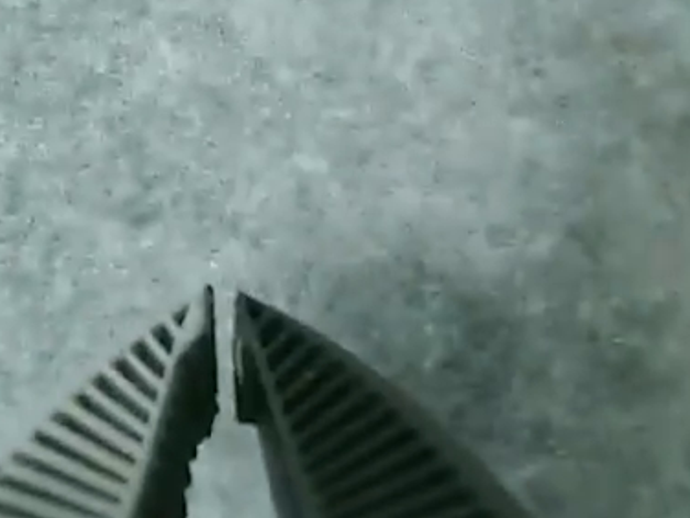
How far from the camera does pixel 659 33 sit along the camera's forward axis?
0.162 metres

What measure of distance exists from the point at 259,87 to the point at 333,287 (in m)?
0.043

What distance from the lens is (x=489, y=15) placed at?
0.164 m

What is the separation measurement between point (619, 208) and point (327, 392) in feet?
0.248

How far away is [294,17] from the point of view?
0.166 meters

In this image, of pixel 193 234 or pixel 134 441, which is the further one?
pixel 193 234

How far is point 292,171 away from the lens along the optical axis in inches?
6.23

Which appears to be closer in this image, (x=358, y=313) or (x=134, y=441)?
(x=134, y=441)

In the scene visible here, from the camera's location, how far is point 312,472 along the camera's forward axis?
9.3 centimetres

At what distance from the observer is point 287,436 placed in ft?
0.325

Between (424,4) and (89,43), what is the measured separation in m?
0.069

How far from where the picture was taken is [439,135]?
0.522 ft

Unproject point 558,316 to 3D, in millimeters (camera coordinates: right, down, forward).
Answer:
(37, 10, 152)

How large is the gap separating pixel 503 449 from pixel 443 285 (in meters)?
0.029

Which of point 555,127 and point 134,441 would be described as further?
point 555,127

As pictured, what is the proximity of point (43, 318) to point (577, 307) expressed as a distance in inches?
3.84

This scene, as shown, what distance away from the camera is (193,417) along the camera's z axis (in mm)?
113

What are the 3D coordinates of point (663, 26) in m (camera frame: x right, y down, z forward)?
(0.060, -0.044, 0.162)

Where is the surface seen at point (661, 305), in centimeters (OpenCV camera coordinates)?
(5.5, 0.8, 15.2)

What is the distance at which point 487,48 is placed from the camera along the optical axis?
6.39 inches

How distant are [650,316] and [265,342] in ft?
0.235
